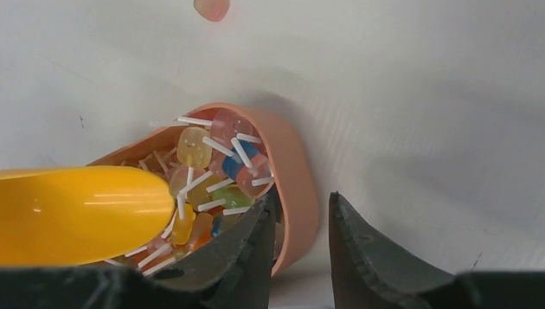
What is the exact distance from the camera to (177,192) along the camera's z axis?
214 mm

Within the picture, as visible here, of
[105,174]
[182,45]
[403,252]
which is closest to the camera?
[403,252]

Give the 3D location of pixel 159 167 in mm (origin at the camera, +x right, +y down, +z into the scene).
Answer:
(-76, 9, 261)

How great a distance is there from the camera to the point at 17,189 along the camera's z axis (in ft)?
0.691

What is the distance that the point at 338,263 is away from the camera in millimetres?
104

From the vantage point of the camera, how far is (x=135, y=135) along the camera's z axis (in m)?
0.310

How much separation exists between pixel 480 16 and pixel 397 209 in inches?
4.08

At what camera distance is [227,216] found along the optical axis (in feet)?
0.654

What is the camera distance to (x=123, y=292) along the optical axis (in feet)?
0.110

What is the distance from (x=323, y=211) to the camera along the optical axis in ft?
0.720

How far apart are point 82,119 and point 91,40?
0.231 feet

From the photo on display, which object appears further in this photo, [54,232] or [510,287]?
[54,232]

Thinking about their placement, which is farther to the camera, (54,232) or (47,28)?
(47,28)

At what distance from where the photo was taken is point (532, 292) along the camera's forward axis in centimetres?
3.0

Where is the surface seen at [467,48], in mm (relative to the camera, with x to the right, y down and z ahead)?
(94, -52, 173)

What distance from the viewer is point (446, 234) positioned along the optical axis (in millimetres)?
182

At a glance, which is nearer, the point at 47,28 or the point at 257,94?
the point at 257,94

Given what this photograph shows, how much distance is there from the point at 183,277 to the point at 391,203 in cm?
14.9

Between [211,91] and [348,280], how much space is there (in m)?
0.203

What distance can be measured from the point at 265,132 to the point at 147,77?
15.0 centimetres

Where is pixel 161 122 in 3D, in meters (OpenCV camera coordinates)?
(-0.084, -0.024, 0.293)

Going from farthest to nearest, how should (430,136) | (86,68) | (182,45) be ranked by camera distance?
(86,68) > (182,45) > (430,136)

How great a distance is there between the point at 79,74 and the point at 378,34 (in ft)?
0.903
